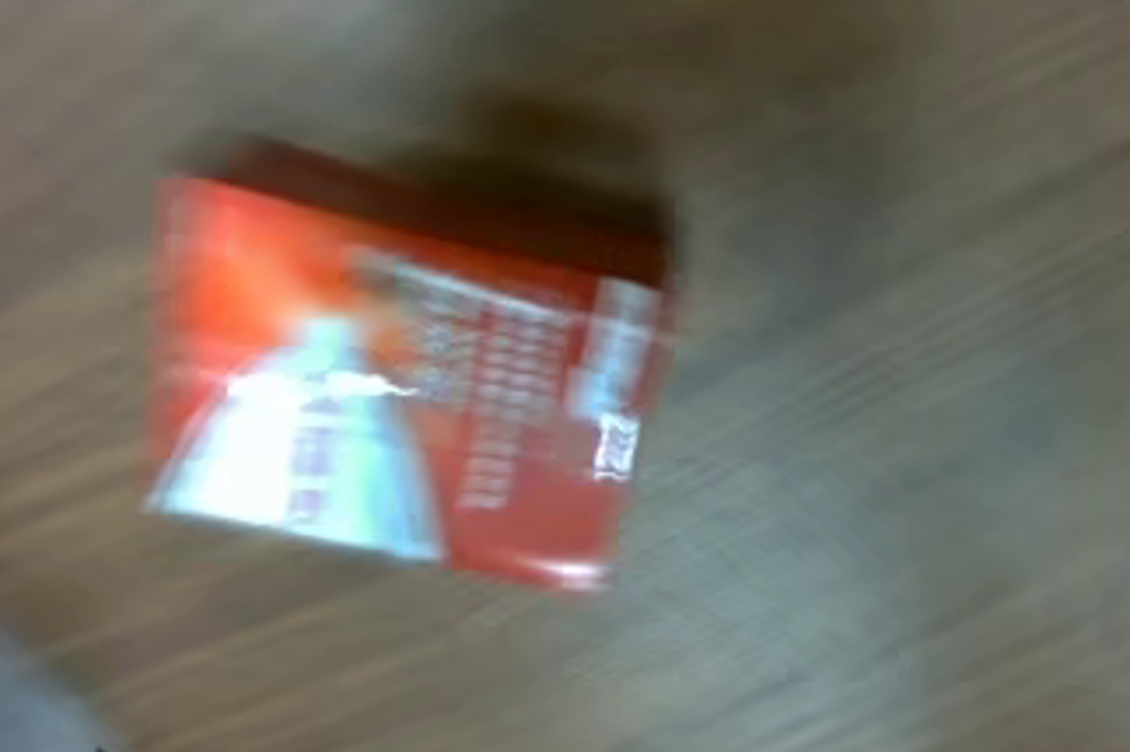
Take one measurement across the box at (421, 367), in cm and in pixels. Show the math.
Physical size ≈ 8.7 cm
Opposite edges: (158, 315), (645, 413)
Size in pixels = √((645 − 158)² + (413 − 315)²) = 497 px
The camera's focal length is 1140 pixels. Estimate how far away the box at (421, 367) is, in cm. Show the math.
Distance = focal length × physical size / size in pixels = 1140 × 8.7 / 497 = 20.0 cm
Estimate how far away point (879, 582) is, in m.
0.264
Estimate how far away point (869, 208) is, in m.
0.222
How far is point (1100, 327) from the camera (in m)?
0.235
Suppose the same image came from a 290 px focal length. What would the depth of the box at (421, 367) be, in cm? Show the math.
Distance = focal length × physical size / size in pixels = 290 × 8.7 / 497 = 5.1 cm
